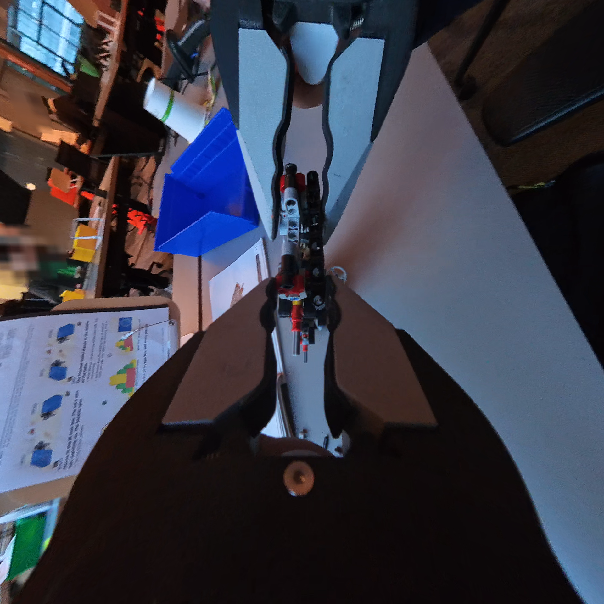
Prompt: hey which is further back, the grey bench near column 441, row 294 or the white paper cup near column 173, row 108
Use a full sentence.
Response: Ranking the grey bench near column 441, row 294 and the white paper cup near column 173, row 108 by depth, the farther comes out as the white paper cup.

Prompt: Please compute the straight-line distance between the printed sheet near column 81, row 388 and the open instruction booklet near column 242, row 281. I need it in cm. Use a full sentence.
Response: From the printed sheet near column 81, row 388 to the open instruction booklet near column 242, row 281 it is 33.9 centimetres.

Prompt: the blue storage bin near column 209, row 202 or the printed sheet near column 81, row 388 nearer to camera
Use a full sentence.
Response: The nearer to the camera, of the blue storage bin near column 209, row 202 and the printed sheet near column 81, row 388, is the printed sheet.

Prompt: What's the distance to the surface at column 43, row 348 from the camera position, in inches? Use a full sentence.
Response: The z-distance from the camera to the surface at column 43, row 348 is 18.2 inches.

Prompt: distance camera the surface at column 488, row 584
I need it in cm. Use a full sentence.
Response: Looking through the camera, the surface at column 488, row 584 is about 3.8 centimetres away.

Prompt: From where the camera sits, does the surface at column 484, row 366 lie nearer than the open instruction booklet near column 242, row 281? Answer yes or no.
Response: Yes

